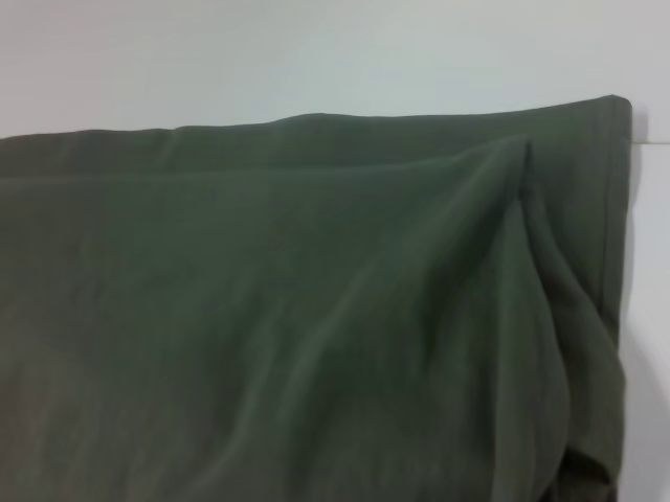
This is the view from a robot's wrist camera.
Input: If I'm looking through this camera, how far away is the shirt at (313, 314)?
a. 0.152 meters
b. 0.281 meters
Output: b.
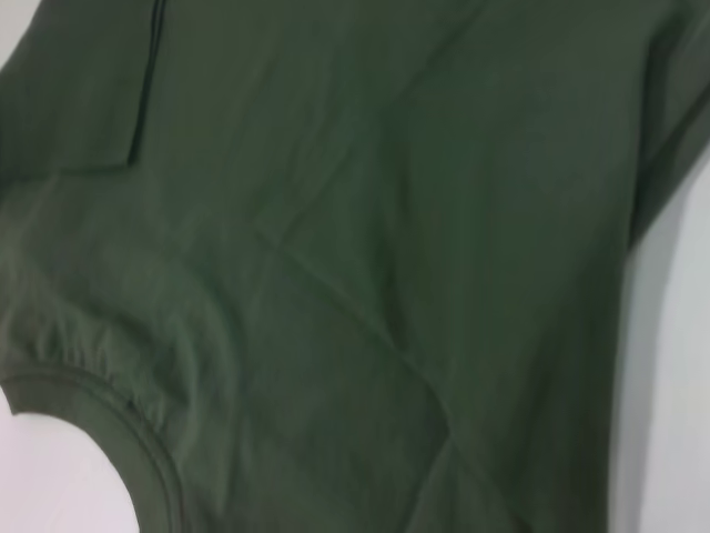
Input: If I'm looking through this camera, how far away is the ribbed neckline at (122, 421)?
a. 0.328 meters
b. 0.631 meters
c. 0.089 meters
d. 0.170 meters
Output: a.
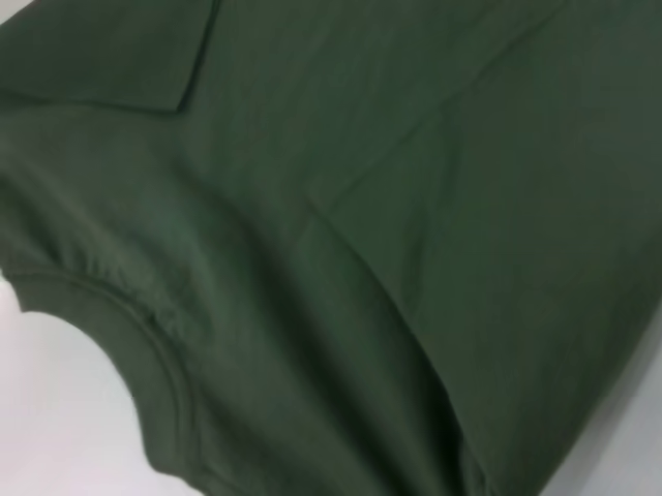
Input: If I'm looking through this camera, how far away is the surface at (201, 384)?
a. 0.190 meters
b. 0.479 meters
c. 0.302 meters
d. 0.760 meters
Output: c.
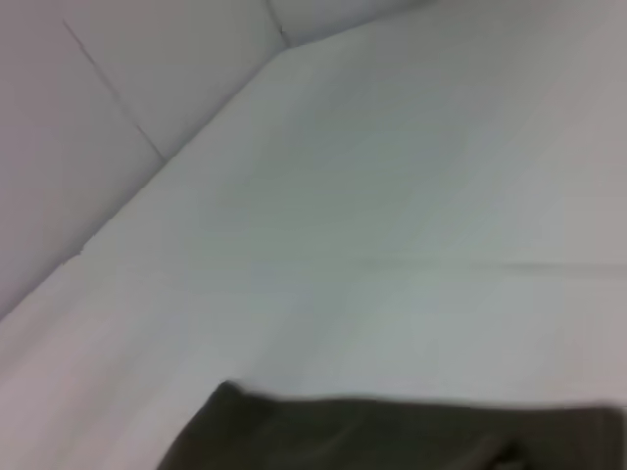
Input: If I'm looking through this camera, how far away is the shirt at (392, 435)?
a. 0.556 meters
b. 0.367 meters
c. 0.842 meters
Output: b.
